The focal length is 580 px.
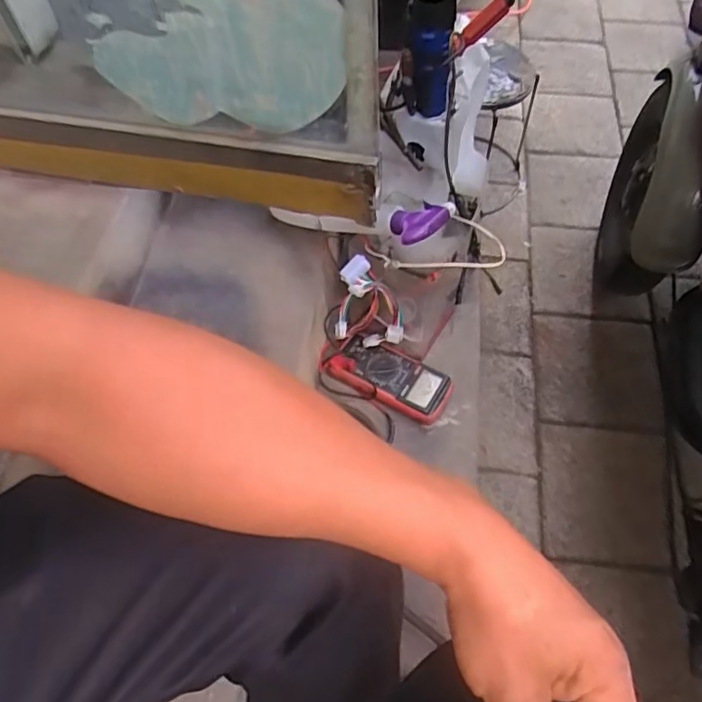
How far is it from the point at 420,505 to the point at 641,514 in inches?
32.34

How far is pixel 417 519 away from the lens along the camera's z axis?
0.28 m

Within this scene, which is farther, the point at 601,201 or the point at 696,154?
the point at 601,201

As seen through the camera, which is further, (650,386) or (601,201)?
(601,201)

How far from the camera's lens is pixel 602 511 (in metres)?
0.96

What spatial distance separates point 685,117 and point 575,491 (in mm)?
628

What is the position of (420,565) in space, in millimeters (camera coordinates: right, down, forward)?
(36, 110, 291)

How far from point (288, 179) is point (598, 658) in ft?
1.79

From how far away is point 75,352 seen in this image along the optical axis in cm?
26.2

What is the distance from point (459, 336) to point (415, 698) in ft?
2.06

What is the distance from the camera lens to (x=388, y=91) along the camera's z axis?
84.5 cm

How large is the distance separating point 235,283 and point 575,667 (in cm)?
68.8

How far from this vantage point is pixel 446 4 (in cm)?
65.9

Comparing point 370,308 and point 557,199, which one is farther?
point 557,199

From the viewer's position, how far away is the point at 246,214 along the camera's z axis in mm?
878

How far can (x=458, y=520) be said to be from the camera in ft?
0.93

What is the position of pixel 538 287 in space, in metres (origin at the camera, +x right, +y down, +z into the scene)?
(0.400, -0.134, 1.208)

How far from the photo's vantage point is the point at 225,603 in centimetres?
31.7

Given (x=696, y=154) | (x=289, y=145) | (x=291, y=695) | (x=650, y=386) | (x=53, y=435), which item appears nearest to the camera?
(x=53, y=435)

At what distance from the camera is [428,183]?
0.86 meters

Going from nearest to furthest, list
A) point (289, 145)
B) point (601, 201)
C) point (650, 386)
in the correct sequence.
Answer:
point (289, 145), point (650, 386), point (601, 201)

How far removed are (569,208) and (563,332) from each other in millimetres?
357

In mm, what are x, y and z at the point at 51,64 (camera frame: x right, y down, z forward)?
(-462, -442, 926)
